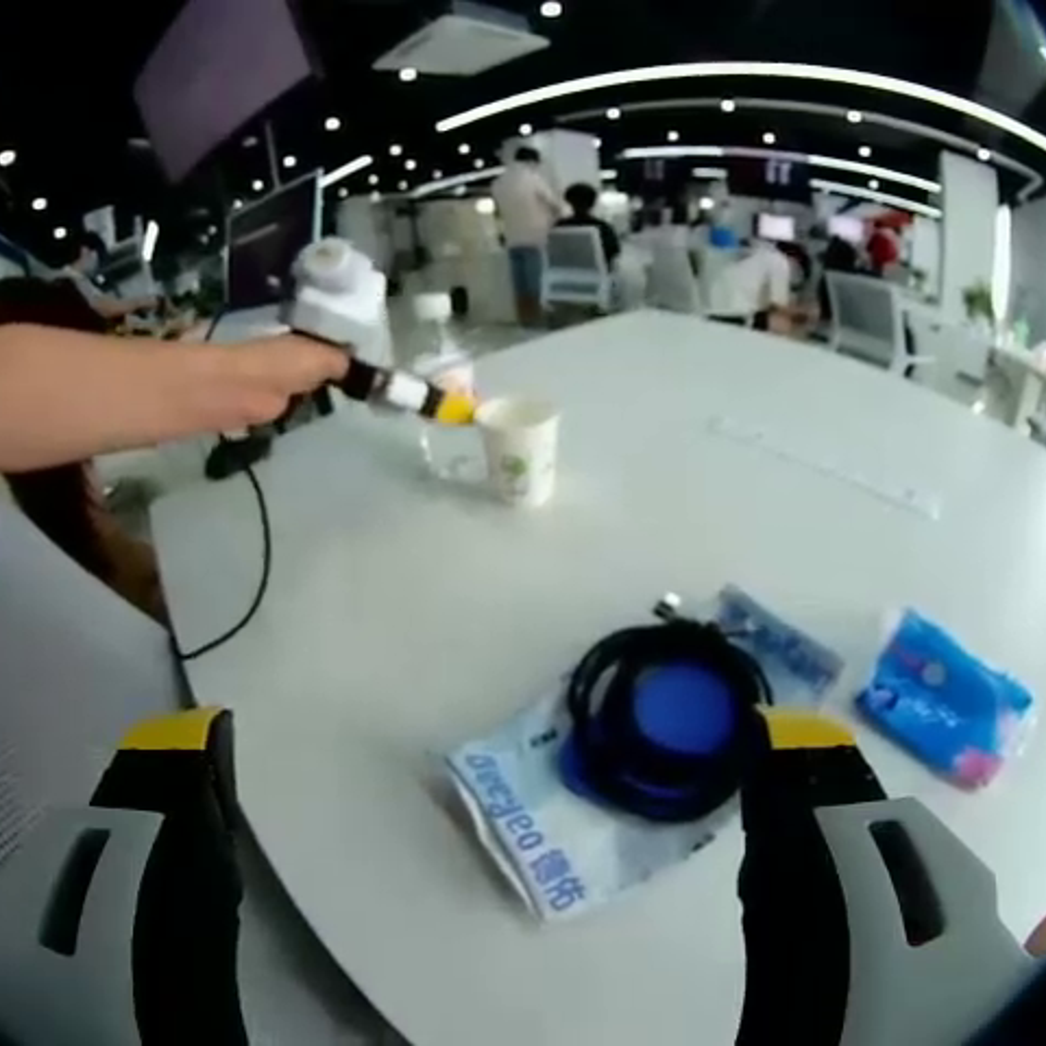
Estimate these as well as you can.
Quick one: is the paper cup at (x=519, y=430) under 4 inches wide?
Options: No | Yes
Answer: Yes
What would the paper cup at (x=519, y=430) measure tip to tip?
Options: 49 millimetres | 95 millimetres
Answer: 95 millimetres
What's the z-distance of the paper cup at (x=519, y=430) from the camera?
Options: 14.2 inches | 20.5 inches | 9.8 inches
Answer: 14.2 inches
